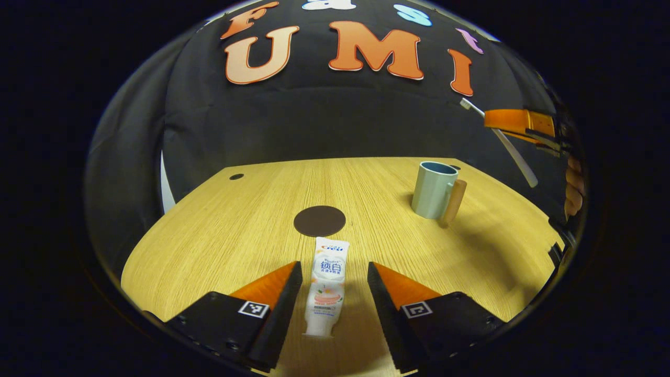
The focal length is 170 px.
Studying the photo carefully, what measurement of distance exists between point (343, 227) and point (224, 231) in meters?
0.230

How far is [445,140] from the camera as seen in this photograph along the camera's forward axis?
620 millimetres

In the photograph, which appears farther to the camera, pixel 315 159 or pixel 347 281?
pixel 315 159

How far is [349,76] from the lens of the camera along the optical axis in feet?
1.493

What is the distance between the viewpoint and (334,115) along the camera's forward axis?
0.548m

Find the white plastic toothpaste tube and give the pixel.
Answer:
[327,285]

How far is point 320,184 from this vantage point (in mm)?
450

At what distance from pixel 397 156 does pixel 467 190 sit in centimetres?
35.6

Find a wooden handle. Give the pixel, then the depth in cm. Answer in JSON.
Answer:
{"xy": [454, 201], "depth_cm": 22.0}

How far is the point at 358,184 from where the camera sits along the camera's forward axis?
0.440 m

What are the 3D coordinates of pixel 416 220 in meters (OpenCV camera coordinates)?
(0.158, 0.059, 0.288)

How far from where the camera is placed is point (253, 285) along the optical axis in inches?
3.80

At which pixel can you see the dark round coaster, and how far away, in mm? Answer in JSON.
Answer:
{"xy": [319, 221], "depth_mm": 302}

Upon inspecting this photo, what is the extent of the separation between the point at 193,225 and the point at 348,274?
1.124ft

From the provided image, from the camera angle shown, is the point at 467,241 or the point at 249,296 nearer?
the point at 249,296

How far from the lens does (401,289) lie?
0.297 feet

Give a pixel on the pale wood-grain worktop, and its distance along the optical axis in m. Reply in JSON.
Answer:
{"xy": [220, 230], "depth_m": 0.269}

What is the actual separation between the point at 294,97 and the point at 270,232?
0.507 meters

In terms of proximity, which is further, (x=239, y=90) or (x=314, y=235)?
(x=239, y=90)

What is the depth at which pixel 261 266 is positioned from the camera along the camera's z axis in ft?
0.670

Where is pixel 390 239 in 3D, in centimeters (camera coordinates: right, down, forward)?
(9.3, 8.5, 25.1)
